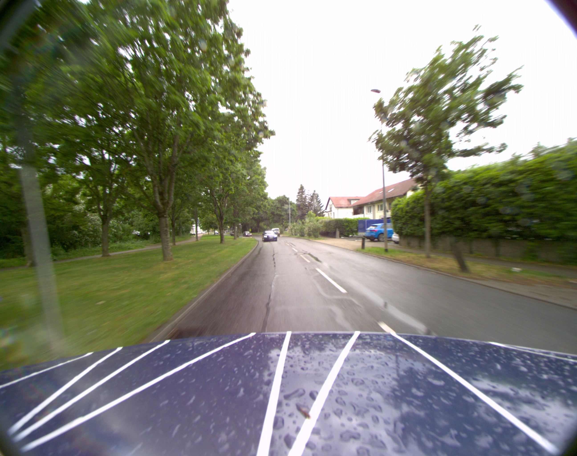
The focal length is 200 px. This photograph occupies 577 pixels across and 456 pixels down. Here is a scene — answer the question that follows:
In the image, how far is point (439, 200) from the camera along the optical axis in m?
9.73

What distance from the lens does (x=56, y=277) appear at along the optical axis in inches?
302

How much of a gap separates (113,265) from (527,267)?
16.7m

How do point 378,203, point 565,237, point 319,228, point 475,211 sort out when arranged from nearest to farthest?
1. point 565,237
2. point 475,211
3. point 319,228
4. point 378,203

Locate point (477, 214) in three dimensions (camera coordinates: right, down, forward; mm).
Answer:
(7951, -646, 8569)

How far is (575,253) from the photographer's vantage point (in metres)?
5.78

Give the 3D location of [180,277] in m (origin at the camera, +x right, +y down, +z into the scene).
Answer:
(-3.78, 1.62, 7.03)

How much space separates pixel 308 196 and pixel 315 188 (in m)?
3.75

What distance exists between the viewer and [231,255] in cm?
1270

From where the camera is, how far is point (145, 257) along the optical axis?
12774 mm

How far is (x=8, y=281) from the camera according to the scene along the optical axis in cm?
760

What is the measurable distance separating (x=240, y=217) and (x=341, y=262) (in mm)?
23040

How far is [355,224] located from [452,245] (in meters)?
16.6

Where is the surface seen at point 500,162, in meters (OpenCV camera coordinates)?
(9.53, -3.06, 9.14)

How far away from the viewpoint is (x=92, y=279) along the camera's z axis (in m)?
6.86

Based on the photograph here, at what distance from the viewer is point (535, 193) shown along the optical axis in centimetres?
623

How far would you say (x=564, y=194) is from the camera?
568 centimetres

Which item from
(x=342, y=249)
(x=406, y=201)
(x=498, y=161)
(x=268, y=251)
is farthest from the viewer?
(x=268, y=251)

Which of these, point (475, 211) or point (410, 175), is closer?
point (410, 175)

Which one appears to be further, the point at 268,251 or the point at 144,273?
the point at 268,251

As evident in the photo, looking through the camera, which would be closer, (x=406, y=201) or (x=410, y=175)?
(x=410, y=175)

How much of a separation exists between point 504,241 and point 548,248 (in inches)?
48.4

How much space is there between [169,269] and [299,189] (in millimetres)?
63855
